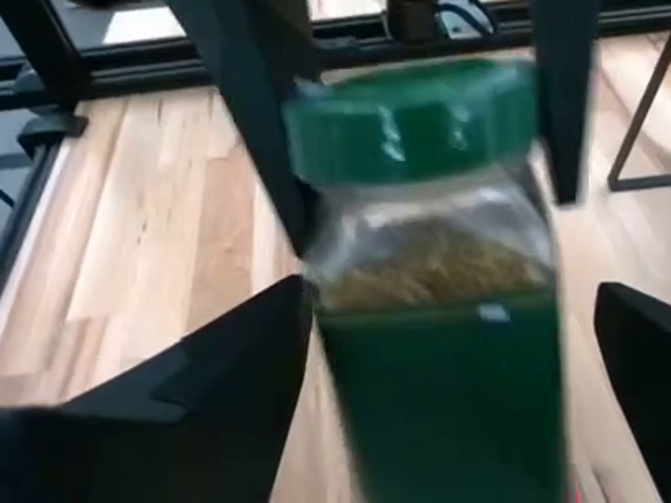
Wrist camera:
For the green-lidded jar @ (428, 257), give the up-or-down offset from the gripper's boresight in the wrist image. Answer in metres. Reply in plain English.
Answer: Target offset 0.019 m up.
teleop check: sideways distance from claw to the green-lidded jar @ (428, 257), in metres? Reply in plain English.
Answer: 0.007 m left.
